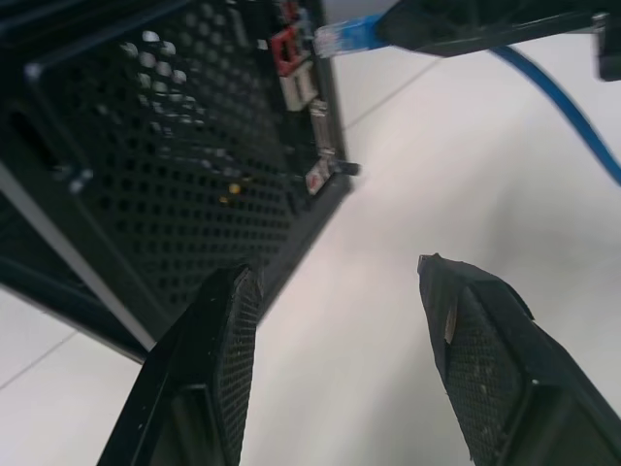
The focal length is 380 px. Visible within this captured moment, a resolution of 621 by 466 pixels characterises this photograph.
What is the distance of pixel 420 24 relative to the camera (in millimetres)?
125

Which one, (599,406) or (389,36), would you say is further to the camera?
(389,36)

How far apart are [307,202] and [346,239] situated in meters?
0.040

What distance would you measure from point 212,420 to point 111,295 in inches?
4.03

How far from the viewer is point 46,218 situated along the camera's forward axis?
0.391 ft

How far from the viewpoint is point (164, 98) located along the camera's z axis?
5.87 inches

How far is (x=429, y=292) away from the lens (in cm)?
9.6

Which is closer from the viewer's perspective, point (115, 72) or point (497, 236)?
point (115, 72)

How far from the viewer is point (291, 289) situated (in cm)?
24.9

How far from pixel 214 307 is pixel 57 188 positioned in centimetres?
8.3

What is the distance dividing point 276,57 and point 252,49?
0.061ft

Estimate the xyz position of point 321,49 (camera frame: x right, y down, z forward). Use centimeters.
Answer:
(0.5, -8.1, 16.4)

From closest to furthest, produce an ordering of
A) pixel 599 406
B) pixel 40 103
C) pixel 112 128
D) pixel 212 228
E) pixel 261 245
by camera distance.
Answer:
pixel 599 406, pixel 40 103, pixel 112 128, pixel 212 228, pixel 261 245

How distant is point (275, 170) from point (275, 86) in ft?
0.149

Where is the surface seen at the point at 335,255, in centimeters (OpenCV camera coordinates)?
(1.7, 1.4, 26.2)

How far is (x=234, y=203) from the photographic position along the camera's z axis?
0.643 feet

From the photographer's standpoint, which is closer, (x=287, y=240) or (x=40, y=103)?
(x=40, y=103)

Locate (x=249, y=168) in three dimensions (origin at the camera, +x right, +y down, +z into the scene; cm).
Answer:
(-3.2, -3.5, 20.2)

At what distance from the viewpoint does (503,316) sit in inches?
2.64

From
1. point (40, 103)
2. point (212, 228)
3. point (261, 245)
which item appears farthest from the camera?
point (261, 245)

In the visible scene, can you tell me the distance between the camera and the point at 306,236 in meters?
0.264

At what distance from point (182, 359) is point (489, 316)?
0.176 feet

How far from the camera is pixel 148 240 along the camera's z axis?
6.06 inches
